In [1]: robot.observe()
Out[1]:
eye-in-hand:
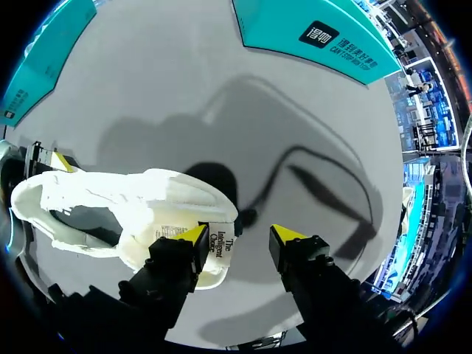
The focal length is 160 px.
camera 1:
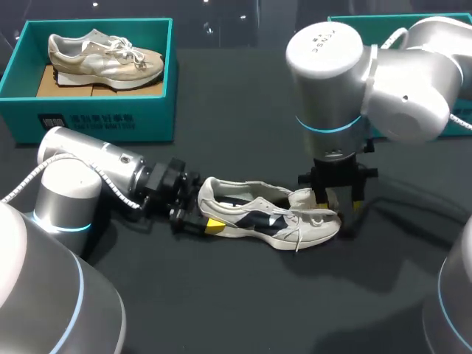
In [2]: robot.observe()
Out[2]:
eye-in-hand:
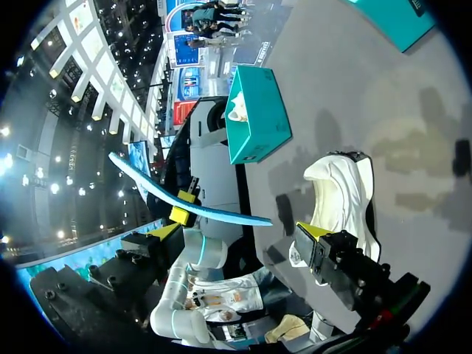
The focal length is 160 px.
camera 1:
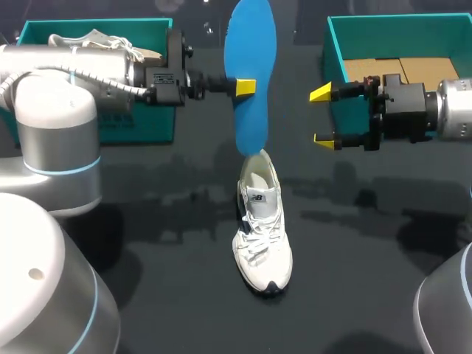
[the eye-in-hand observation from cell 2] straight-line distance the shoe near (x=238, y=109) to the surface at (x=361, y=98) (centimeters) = 53.6
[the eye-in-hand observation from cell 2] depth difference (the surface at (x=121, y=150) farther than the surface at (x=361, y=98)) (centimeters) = 500.6
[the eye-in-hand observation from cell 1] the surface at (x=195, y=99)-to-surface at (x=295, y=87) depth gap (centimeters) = 3.6
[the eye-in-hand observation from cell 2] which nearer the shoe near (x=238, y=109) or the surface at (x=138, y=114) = shoe near (x=238, y=109)
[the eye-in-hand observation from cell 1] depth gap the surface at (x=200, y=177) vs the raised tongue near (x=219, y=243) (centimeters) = 5.8
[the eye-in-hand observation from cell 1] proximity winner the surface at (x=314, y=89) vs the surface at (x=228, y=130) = surface at (x=228, y=130)
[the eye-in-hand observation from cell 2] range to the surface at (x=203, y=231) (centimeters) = 248.8
